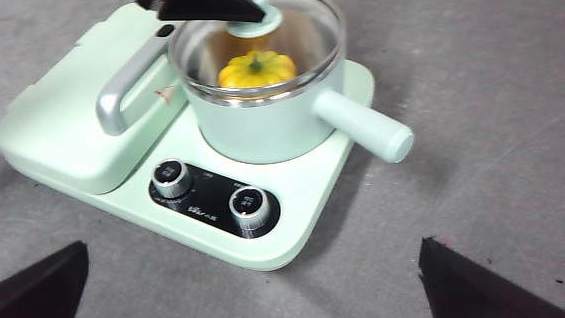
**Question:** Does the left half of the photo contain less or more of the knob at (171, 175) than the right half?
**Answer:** More.

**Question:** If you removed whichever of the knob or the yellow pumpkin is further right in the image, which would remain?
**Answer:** The knob.

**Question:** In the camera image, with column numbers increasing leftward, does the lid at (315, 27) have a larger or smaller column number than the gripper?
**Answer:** Smaller.

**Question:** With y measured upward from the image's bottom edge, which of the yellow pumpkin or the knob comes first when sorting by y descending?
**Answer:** The yellow pumpkin.

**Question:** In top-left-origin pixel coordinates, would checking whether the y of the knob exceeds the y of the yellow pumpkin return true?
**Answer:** Yes.

